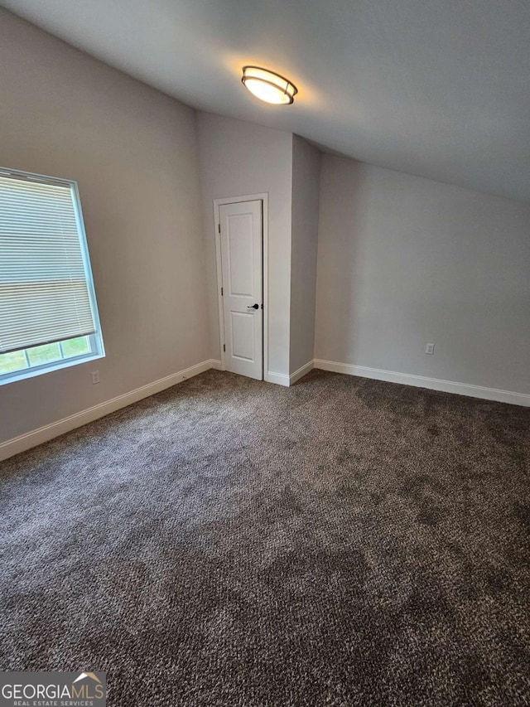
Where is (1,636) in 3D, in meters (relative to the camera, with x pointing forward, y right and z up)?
(1.21, -1.04, -1.12)

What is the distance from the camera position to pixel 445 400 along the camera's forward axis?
3.18m

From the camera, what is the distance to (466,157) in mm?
2037

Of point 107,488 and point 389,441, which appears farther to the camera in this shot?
point 389,441

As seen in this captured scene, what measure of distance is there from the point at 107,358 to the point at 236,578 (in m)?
2.25

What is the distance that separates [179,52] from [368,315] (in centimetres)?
285

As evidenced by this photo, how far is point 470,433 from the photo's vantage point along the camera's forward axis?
260 centimetres

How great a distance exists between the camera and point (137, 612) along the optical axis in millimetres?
1299

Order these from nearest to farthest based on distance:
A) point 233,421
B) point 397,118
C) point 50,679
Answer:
point 50,679 → point 397,118 → point 233,421

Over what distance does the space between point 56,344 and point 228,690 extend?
2.60 m

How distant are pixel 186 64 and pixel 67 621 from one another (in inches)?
126

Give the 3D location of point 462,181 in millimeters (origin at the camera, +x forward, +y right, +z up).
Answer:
(2678, 1716, 1489)

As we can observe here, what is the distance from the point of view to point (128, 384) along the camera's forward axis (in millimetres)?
3162

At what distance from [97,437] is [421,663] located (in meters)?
2.53

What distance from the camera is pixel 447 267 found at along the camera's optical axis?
3.14m

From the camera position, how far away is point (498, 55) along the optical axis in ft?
3.42

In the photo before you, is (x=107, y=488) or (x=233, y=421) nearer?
(x=107, y=488)

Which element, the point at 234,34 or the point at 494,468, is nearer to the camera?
the point at 234,34

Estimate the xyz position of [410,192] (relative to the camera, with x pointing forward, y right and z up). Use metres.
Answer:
(3.13, 1.48, 1.63)

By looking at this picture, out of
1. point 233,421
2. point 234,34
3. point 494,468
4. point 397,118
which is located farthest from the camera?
point 233,421

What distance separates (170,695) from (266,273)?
121 inches

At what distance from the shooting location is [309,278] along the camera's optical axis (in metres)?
3.64

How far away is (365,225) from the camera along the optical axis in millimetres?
3410
